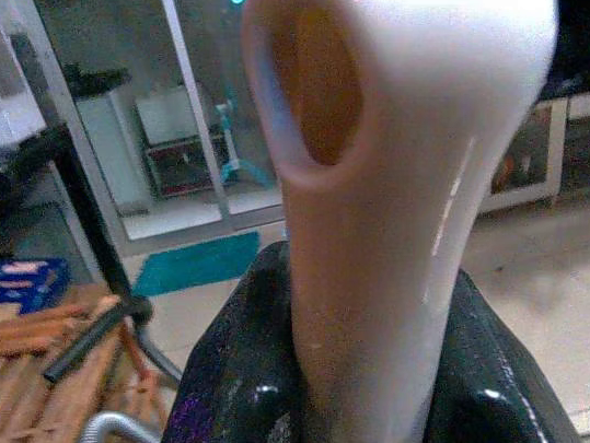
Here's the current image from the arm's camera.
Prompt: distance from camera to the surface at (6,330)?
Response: Its depth is about 31.6 in.

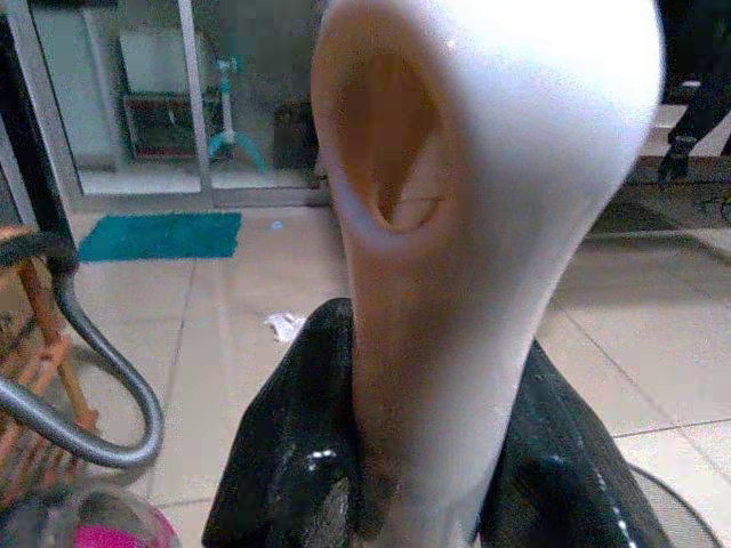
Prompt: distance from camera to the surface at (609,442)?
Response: Its depth is about 2.3 in.

